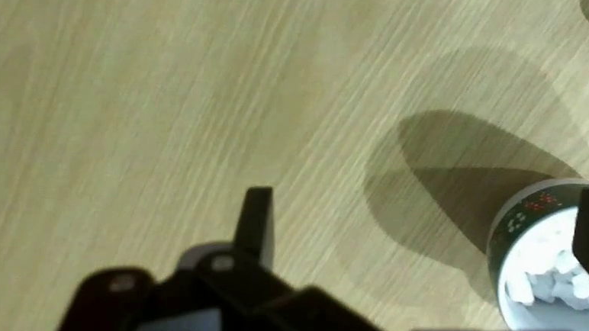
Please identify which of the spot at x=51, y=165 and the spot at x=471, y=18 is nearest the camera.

The spot at x=471, y=18

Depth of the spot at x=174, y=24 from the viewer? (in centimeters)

44.4 cm

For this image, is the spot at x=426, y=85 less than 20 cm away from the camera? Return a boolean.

False

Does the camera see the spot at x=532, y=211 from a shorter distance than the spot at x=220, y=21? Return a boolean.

True

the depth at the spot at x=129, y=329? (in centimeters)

9.8 cm

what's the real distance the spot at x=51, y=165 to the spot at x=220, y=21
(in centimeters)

20.1 cm

